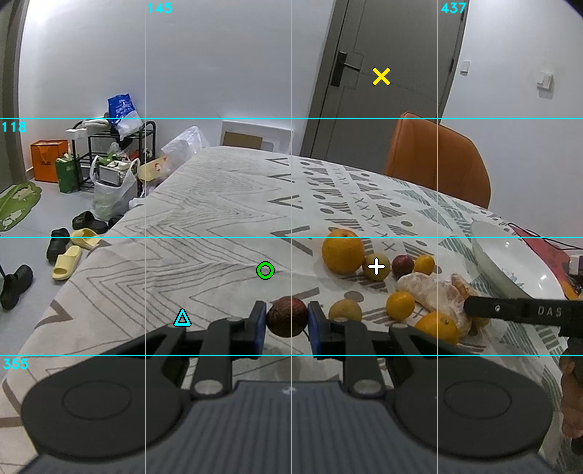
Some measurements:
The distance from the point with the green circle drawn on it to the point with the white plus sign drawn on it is 4 in.
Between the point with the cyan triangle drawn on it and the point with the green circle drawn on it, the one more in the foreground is the point with the cyan triangle drawn on it.
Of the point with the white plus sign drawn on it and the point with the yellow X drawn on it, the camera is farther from the point with the yellow X drawn on it.
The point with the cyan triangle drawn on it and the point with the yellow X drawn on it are 70 in apart.
